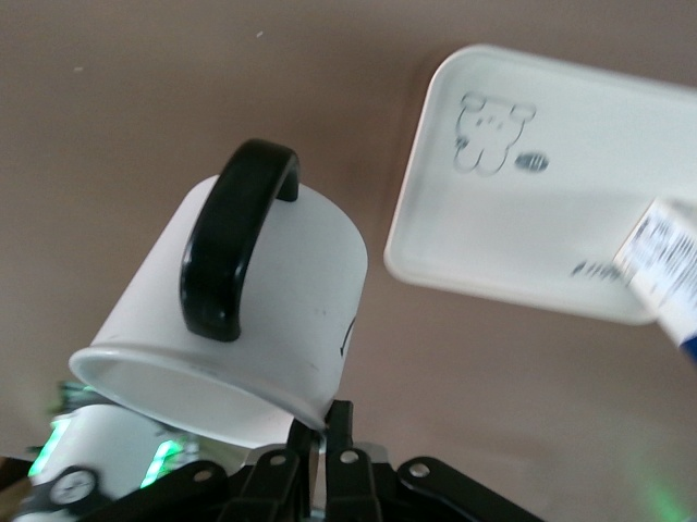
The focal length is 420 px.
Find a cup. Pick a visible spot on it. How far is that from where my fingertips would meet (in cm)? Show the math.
Where the fingertips would meet: at (325, 425), depth: about 16.4 cm
Cup: at (235, 314), depth: about 11.4 cm
Forward = object depth - fingertip depth = 11.4 - 16.4 = -5.0 cm
Right of the fingertips: about -2.1 cm
Down from the fingertips: about -4.9 cm
Total distance = sqrt(forward^2 + right^2 + down^2) = sqrt((-5.0)^2 + (-2.1)^2 + (-4.9)^2) = 7.3 cm
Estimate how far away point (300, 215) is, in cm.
15.2
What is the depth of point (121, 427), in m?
0.591
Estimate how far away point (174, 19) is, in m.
0.310
